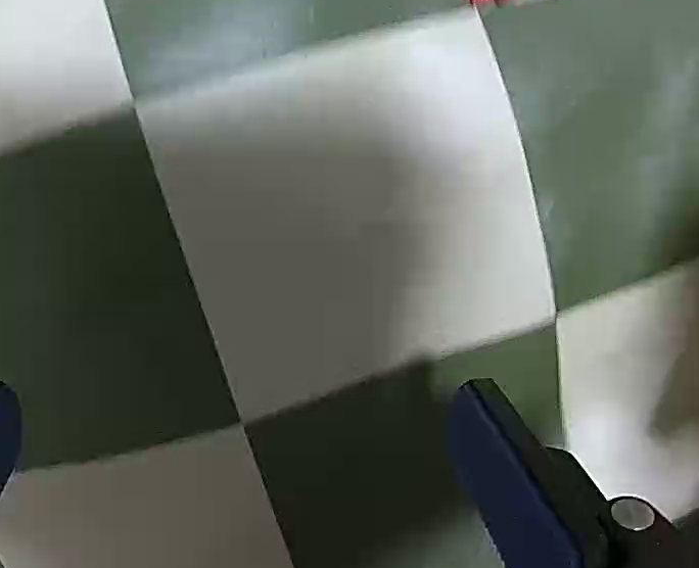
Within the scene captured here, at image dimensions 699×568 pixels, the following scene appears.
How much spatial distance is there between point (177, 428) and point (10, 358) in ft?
0.130

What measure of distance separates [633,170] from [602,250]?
0.75 inches

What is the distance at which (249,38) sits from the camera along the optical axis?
0.112 m

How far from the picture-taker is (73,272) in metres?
0.119

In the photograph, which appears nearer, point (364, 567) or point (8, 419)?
point (8, 419)

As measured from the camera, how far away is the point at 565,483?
87mm

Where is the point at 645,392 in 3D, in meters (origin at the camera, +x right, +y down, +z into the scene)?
(0.074, 0.028, 0.142)

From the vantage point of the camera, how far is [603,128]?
12.6 cm

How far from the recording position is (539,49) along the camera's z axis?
4.72 inches

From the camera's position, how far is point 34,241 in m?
0.116

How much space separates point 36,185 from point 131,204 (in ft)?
0.066

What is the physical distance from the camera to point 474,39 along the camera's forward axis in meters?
0.117

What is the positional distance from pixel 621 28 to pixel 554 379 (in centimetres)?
7.9

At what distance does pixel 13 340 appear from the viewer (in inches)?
4.74

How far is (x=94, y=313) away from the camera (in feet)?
0.398

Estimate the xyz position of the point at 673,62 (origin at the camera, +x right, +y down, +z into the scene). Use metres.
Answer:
(0.077, -0.047, 0.125)

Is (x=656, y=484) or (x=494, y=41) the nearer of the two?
(x=494, y=41)

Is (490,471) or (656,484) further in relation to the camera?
(656,484)

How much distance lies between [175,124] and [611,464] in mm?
130

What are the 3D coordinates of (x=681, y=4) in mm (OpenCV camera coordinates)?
(81, -61, 122)

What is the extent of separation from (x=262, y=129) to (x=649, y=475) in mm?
130
